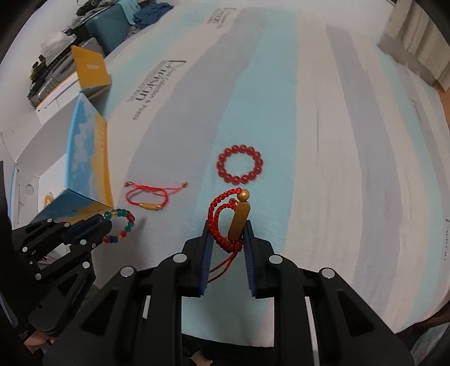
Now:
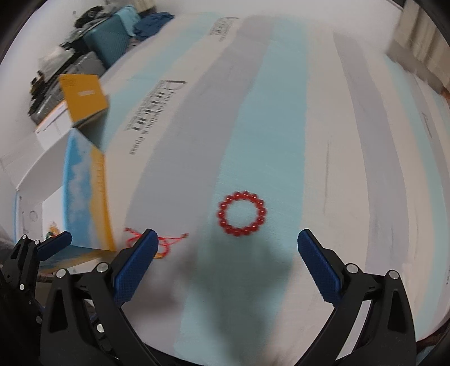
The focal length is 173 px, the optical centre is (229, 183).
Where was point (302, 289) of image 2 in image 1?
[302, 239]
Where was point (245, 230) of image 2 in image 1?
[243, 178]
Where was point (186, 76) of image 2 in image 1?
[186, 56]
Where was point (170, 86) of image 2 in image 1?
[171, 64]
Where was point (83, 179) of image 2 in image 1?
[88, 137]
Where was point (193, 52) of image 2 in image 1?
[192, 37]
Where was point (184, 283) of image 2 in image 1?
[182, 234]
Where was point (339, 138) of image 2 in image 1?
[327, 107]
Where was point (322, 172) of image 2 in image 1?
[312, 132]
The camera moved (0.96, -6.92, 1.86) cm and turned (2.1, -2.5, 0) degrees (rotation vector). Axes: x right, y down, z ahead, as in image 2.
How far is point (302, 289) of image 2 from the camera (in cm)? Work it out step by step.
Match in image 1: (302, 239)
Lens distortion: too large to triangulate
Depth by eye ≈ 21.2 cm
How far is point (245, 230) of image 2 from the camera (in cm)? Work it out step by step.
Match in image 1: (243, 178)
Lens distortion: small
Corrected for the turn = (243, 178) rotated by (-2.1, 2.5, 0) degrees = (251, 184)
Shift in y = 184 - 230 = -46 px
Pixels from centre = 184 - 183 = 1 px
Depth = (focal length × move down - pixels from centre × move ahead) / shift = (173 × (-6.92) - 1 × 1.86) / (-46) = (-1197.16 - 1.86) / (-46) = -1199.02 / (-46) = 26.1 cm
